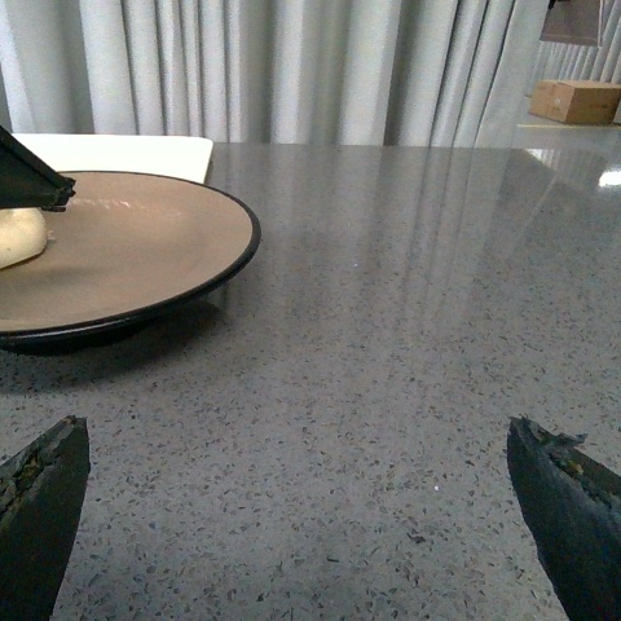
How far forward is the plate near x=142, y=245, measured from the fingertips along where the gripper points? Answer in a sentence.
Looking down the gripper's axis, the fingertips are behind the plate near x=142, y=245 by 0.234 meters.
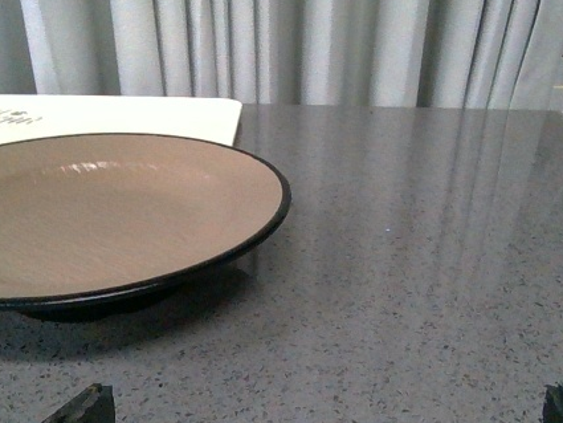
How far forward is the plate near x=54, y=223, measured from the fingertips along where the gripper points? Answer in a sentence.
Looking down the gripper's axis, the fingertips are behind the plate near x=54, y=223 by 0.210 meters.
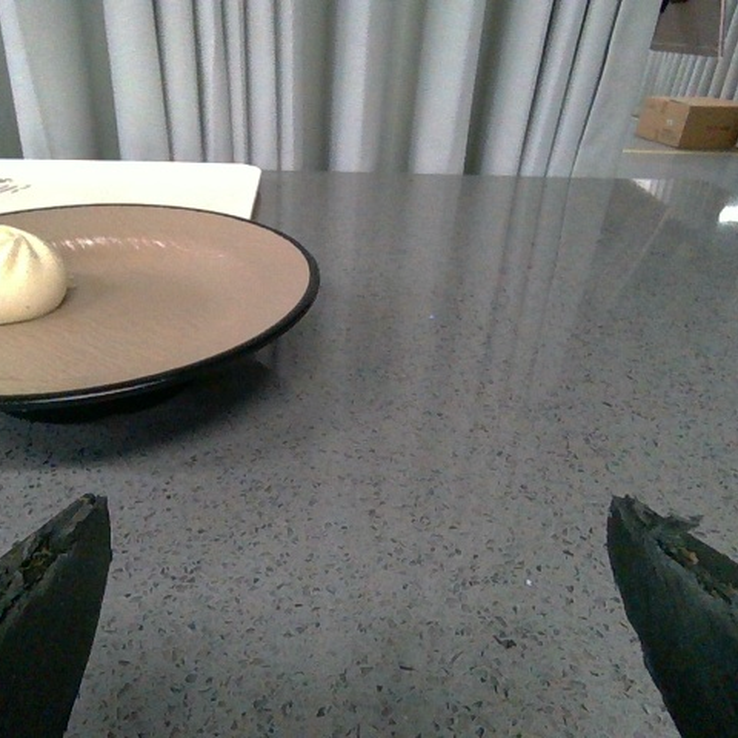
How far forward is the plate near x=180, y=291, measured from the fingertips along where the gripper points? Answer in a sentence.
Looking down the gripper's axis, the fingertips are behind the plate near x=180, y=291 by 0.235 meters.
